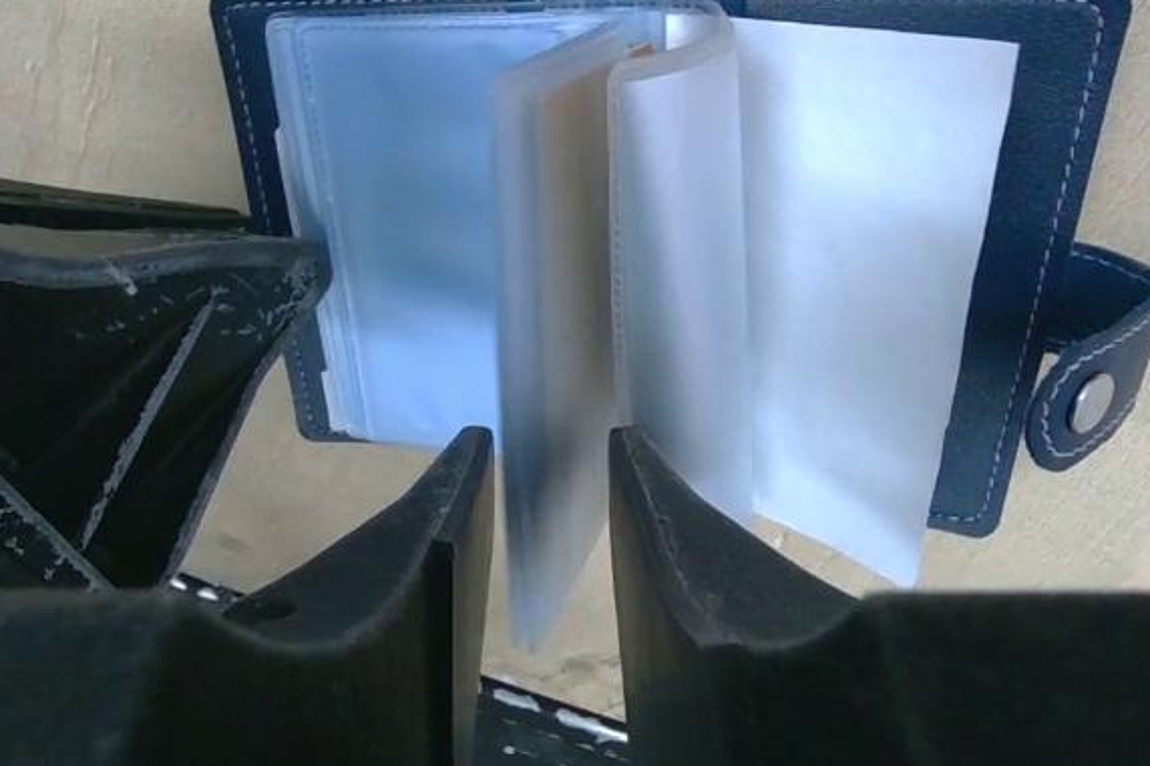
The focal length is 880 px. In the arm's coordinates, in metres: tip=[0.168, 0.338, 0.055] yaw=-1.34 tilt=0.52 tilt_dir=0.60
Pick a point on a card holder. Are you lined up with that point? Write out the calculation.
Card holder: at (1060, 298)
Where the gripper would land: (549, 443)
Error right in the image ≈ 0.084 m
Error up in the image ≈ 0.024 m
Image right, in the arm's axes = (cos(yaw), sin(yaw)) = (cos(-1.34), sin(-1.34)) = (0.229, -0.973)
Image up, in the arm's axes = (-sin(yaw), cos(yaw)) = (0.973, 0.229)
Move = error right × image right + error up × image up = 0.084 × (0.229, -0.973) + 0.024 × (0.973, 0.229) = (0.043, -0.076) m
Goal = tip + move = (0.168, 0.338) + (0.043, -0.076) = (0.211, 0.262) m
Length of the move = √(0.043² + (-0.076)²) = 0.087 m
Lined up (within 0.02 m)? 0.087 ≥ 0.02, so no
